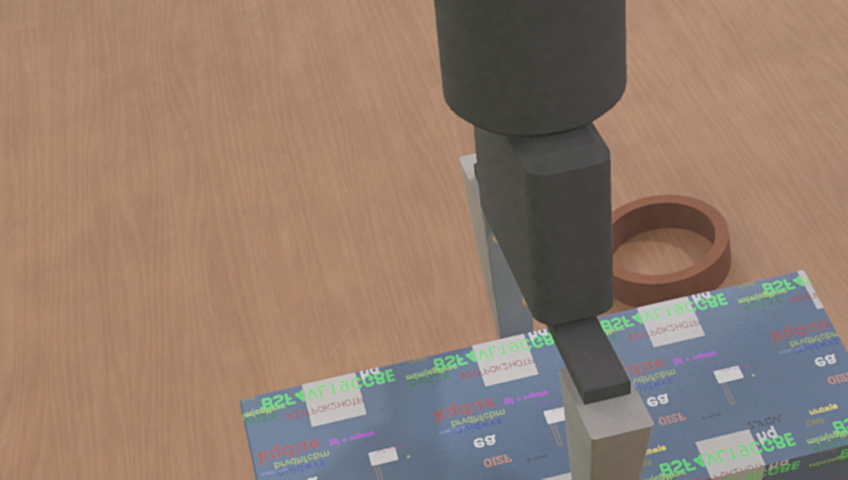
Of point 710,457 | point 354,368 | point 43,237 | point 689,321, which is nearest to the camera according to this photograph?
point 710,457

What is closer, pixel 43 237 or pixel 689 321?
pixel 689 321

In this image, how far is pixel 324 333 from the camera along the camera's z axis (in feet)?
3.556

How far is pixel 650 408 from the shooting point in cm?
51.3

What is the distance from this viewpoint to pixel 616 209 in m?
1.084

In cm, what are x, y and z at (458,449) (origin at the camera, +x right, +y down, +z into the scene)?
(1.1, 6.9, 50.5)

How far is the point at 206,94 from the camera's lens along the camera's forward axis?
4.463ft

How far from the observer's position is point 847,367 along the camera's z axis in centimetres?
52.0

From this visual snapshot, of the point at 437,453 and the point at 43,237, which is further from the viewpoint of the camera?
the point at 43,237

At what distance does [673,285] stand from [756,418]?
1.681 feet

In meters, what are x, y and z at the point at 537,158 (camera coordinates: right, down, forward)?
(0.031, -0.022, 0.419)

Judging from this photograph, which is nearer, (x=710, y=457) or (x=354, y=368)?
(x=710, y=457)

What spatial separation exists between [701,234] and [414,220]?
22.0 centimetres

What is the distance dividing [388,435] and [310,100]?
834mm

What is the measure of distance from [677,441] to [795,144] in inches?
26.60

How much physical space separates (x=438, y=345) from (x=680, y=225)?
196 mm

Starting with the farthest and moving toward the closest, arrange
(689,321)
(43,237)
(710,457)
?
(43,237)
(689,321)
(710,457)

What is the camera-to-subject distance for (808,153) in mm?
1125

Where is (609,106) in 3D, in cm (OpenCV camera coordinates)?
(5.2, -3.7, 42.7)

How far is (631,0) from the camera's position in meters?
1.334

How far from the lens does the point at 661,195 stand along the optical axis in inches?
42.74

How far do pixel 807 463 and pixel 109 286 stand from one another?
30.27 inches

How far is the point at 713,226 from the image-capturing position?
3.452 feet
